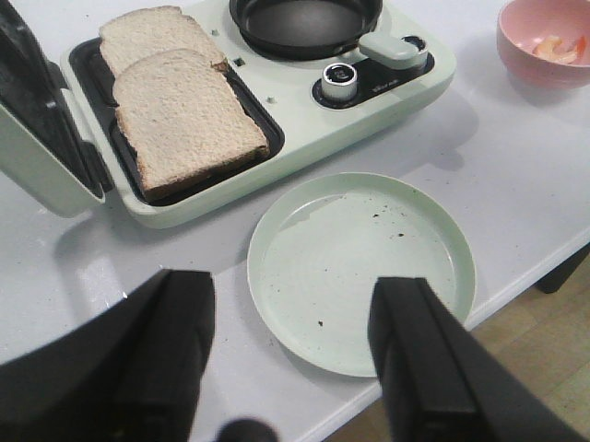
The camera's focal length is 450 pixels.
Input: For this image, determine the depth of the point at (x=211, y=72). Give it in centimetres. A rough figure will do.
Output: Depth: 42 centimetres.
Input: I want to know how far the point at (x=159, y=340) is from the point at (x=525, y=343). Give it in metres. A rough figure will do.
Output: Somewhere around 1.29 metres.
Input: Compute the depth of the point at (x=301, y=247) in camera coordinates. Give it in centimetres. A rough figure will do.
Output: Roughly 40 centimetres from the viewpoint.
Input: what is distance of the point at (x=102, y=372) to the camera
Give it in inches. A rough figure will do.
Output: About 3 inches from the camera.
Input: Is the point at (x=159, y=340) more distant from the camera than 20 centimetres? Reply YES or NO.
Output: NO
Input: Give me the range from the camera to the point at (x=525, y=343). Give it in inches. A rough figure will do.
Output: About 46 inches from the camera.
